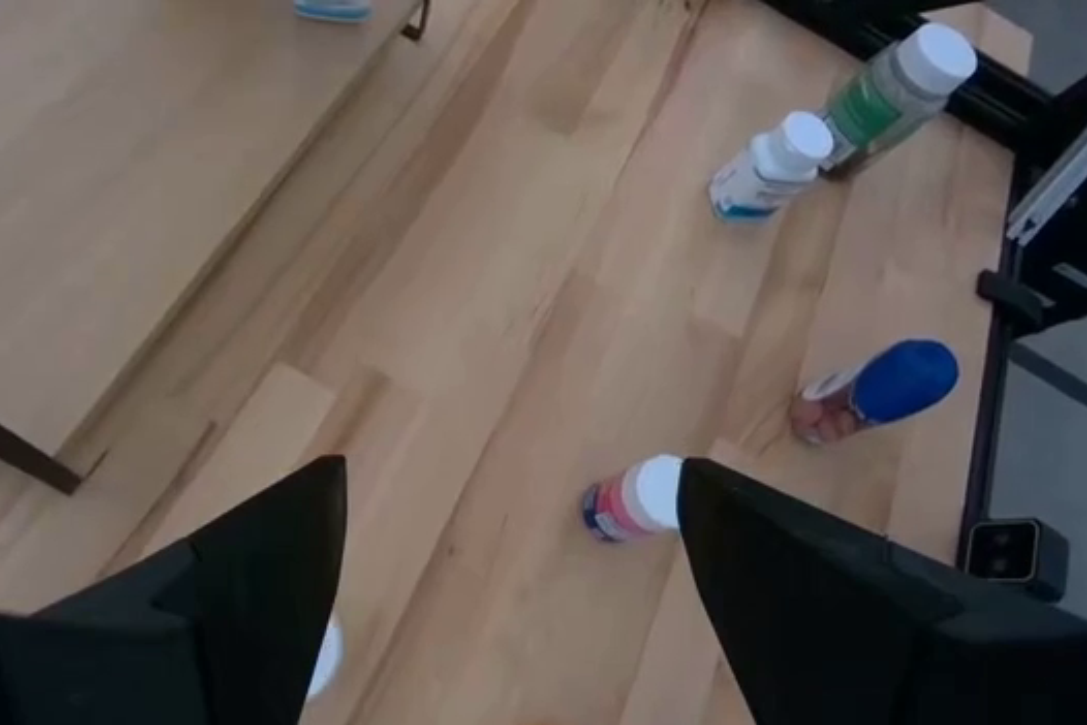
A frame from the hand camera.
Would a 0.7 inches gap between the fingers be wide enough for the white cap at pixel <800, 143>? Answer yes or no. No
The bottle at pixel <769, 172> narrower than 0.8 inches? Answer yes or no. No
